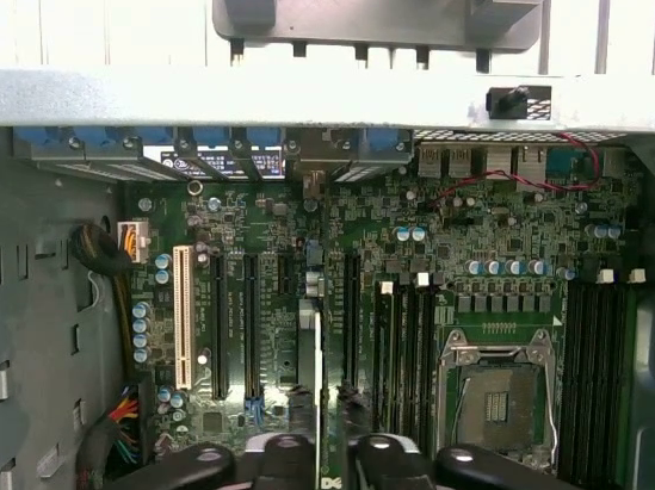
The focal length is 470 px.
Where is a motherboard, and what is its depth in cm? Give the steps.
Location: (400, 297)
Edge pixels: (142, 371), (627, 309)
Span in pixels = sqrt((627 - 142)^2 + (371 - 309)^2) = 489 px
Real span ≈ 30.8 cm
Depth = focal length * real span / span in pixels = 470 * 30.8 / 489 = 29.6 cm
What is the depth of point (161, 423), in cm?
29.2
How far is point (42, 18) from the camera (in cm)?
29.1
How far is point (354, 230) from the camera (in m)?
0.289
